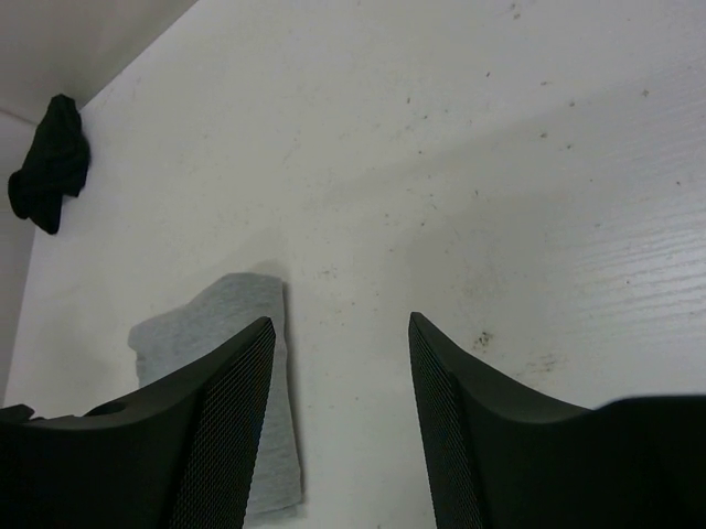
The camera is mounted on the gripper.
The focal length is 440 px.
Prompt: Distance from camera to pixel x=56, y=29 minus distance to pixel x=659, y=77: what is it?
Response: The depth gap between pixel x=659, y=77 and the farther pixel x=56, y=29 is 39.6 centimetres.

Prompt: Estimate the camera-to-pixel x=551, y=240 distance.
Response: From where the picture was taken, pixel x=551, y=240 is about 20.8 centimetres away.

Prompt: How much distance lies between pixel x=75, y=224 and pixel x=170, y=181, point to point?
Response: The distance of pixel x=75, y=224 from pixel x=170, y=181 is about 24.4 centimetres.

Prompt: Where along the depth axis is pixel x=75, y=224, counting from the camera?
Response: The camera is separated from pixel x=75, y=224 by 59.5 centimetres.

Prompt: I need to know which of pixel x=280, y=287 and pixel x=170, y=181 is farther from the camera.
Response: Of pixel x=280, y=287 and pixel x=170, y=181, the more remote from the camera is pixel x=170, y=181.

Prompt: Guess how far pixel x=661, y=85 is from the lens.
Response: Pixel x=661, y=85 sits 19.3 centimetres from the camera.

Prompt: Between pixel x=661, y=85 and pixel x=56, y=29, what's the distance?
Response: The direct distance between pixel x=661, y=85 and pixel x=56, y=29 works out to 72.1 centimetres.

